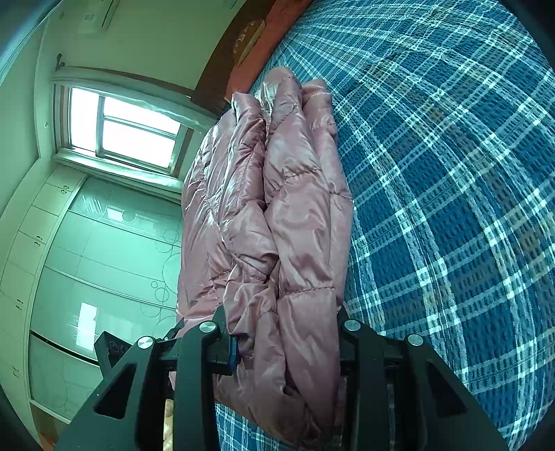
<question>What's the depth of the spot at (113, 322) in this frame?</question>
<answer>approx. 1.557 metres</answer>
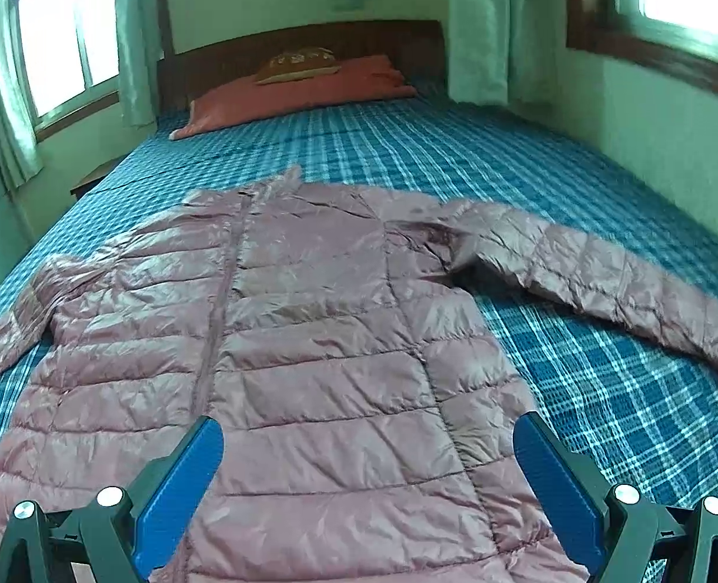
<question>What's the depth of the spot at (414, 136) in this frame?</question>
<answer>approx. 0.880 metres</answer>
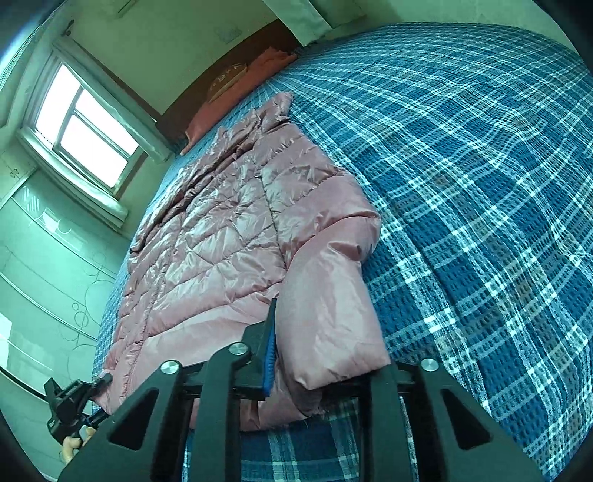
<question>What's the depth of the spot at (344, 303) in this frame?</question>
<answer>approx. 0.083 metres</answer>
